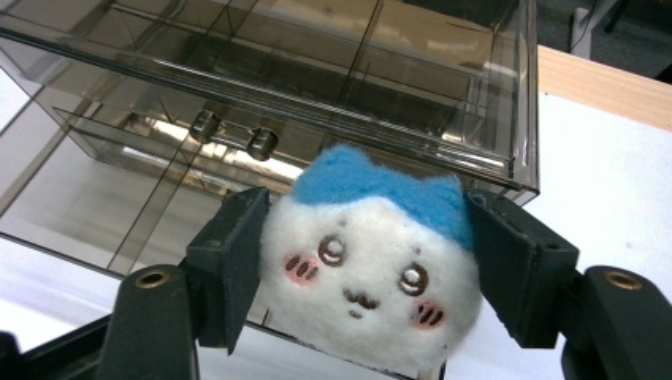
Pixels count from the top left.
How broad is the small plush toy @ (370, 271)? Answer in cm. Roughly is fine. That'd be about 5 cm.
